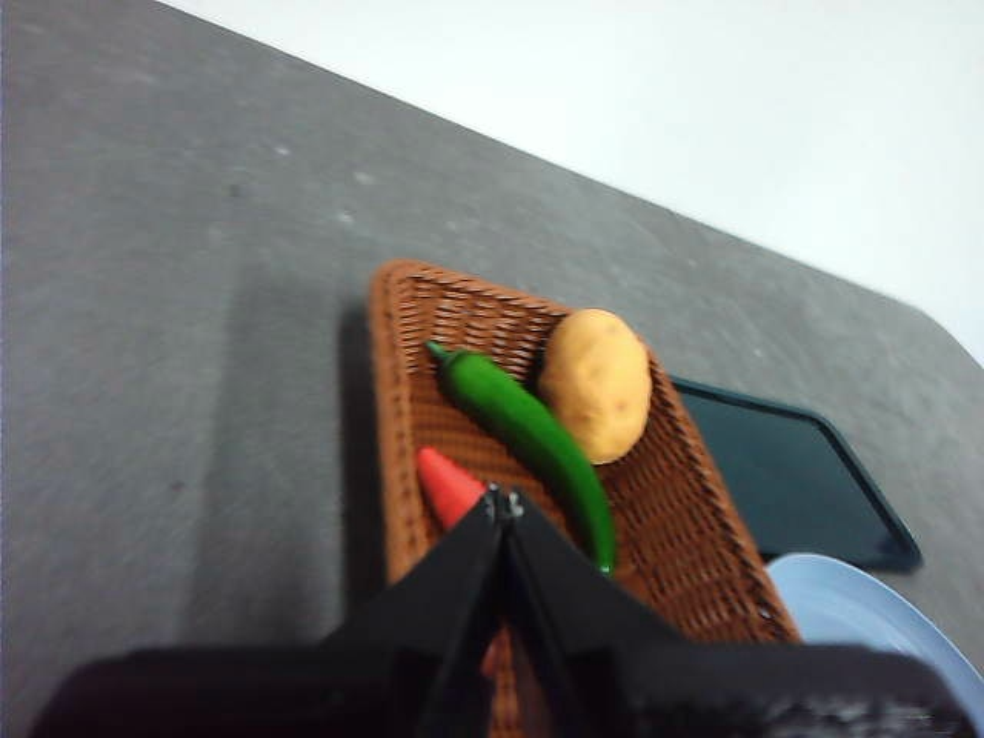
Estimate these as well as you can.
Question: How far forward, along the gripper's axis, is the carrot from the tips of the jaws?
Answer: 175 millimetres more.

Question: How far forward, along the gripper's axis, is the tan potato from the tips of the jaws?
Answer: 245 millimetres more.

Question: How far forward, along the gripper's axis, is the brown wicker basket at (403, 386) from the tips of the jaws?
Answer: 178 millimetres more.

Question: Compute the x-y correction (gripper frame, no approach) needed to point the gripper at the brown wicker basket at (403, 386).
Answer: It's 45 millimetres to the left and 46 millimetres down in the gripper's frame.

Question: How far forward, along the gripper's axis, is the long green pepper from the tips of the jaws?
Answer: 229 millimetres more.

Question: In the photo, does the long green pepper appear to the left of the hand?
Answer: no

